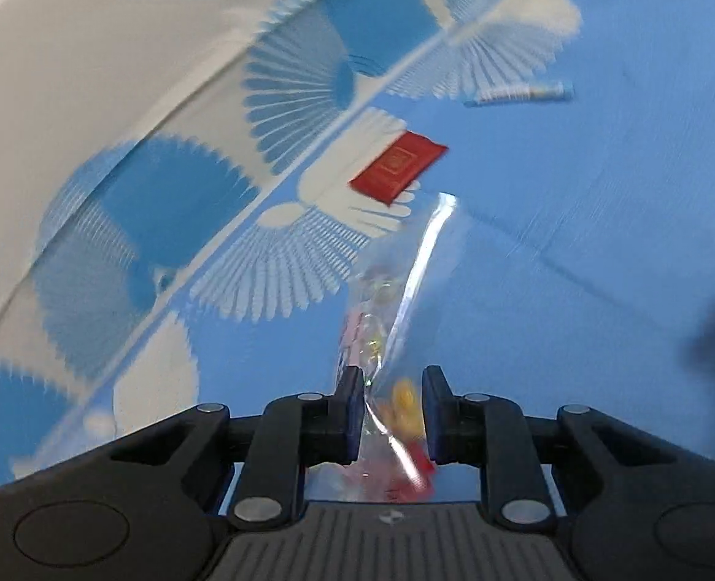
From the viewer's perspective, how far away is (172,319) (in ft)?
1.39

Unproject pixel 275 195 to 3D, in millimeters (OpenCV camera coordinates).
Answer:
(-83, -94, 446)

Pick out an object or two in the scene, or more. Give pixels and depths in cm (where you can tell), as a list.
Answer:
- blue cloth (682,150): 27.0 cm
- flat red packet (400,166): 39.5 cm
- clear candy bag (391,339)

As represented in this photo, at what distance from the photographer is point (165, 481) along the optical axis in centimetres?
6.6

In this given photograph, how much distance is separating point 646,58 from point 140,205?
0.50 meters

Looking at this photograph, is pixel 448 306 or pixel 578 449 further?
pixel 448 306

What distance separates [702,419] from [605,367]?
0.07 m

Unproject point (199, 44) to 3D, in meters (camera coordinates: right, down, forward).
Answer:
(-0.151, -0.224, 0.361)

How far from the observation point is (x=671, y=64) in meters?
0.31

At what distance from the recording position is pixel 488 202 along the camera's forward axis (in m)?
0.33

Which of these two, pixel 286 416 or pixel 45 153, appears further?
pixel 45 153

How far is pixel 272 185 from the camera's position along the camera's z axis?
44.8 centimetres

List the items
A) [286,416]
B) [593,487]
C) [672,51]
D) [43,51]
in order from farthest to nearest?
[672,51] → [43,51] → [286,416] → [593,487]

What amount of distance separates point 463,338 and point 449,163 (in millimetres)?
162

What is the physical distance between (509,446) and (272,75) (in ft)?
1.38

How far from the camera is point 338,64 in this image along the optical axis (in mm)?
435

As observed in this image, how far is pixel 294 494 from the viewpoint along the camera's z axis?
67 millimetres

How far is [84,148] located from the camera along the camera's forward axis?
0.34 m
